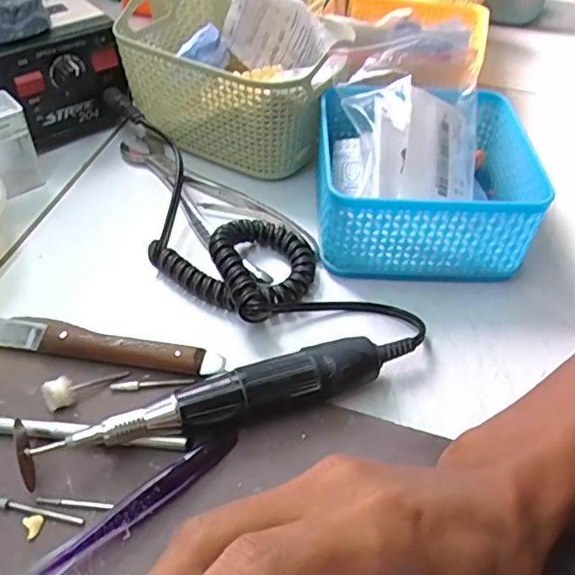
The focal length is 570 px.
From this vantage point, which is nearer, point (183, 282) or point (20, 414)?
point (20, 414)

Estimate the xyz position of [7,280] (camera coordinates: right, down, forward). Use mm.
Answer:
(-174, -4, 353)

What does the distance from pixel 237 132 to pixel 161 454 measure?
0.761 feet

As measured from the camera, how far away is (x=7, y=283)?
351mm

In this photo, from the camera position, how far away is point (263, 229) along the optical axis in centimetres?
37.4

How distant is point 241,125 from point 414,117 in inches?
4.64

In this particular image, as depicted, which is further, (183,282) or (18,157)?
(18,157)

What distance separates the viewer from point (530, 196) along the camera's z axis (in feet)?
1.17

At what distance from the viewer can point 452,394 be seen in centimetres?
31.1

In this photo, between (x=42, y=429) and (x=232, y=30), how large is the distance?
35.5 cm

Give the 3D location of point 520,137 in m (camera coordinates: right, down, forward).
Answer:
(0.150, -0.097, 0.376)

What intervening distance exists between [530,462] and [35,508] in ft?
0.70

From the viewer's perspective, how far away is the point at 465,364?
1.072 ft

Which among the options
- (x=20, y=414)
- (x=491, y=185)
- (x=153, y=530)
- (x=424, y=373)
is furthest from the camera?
(x=491, y=185)

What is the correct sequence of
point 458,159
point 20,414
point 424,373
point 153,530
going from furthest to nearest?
point 458,159, point 424,373, point 20,414, point 153,530

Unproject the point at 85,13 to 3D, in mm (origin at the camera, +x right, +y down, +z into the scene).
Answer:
(-153, -208, 435)

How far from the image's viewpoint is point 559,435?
233mm

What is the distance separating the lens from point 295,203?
1.492 ft

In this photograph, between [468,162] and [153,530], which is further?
[468,162]

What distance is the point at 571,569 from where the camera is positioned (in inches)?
9.67

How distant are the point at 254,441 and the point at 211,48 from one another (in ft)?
1.03

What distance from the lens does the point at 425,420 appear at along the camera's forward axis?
11.56 inches

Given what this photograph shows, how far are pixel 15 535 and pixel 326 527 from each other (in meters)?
0.16
